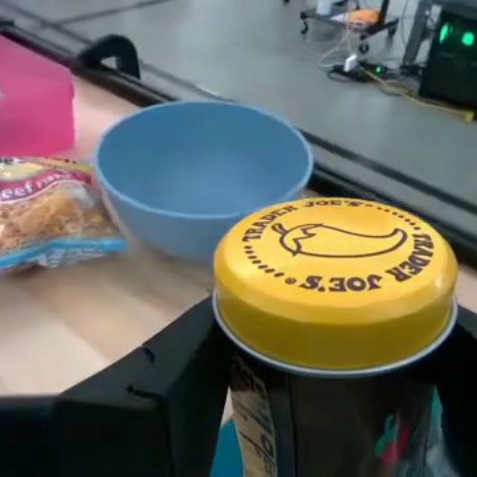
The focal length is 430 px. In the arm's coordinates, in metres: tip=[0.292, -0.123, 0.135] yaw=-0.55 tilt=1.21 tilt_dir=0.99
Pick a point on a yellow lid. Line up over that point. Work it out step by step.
Yellow lid: at (334, 281)
Where the gripper would land: (334, 313)
Gap right in the image ~ -0.005 m
Gap up in the image ~ -0.018 m (measured in the arm's xy plane; from this camera angle, the point appears above the landing spot)
Image right, in the arm's axes = (cos(yaw), sin(yaw)) = (cos(-0.55), sin(-0.55)) = (0.853, -0.523)
Image up, in the arm's axes = (-sin(yaw), cos(yaw)) = (0.523, 0.853)
Move = gap right * image right + gap up * image up = -0.005 * (0.853, -0.523) + (-0.018) * (0.523, 0.853) = (-0.014, -0.013) m
Target = tip + move = (0.292, -0.123) + (-0.014, -0.013) = (0.278, -0.136) m
Length of the move = sqrt((-0.014)**2 + (-0.013)**2) = 0.019 m
Already lined up (within 0.02 m)? 0.019 < 0.02, so yes
